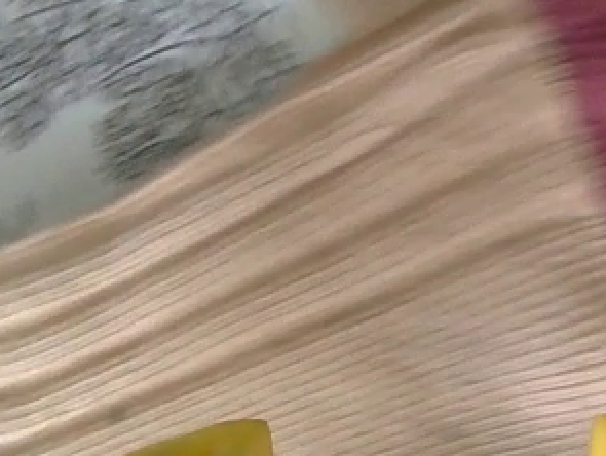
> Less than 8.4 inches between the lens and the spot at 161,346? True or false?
true
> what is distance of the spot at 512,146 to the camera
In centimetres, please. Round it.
Roughly 11 centimetres.
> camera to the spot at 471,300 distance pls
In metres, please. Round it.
About 0.12 metres.
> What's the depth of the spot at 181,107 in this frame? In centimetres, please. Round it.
Depth: 14 centimetres.
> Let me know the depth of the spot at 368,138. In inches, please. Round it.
About 4 inches from the camera.
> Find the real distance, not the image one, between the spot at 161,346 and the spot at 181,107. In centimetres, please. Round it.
Estimated: 4 centimetres.
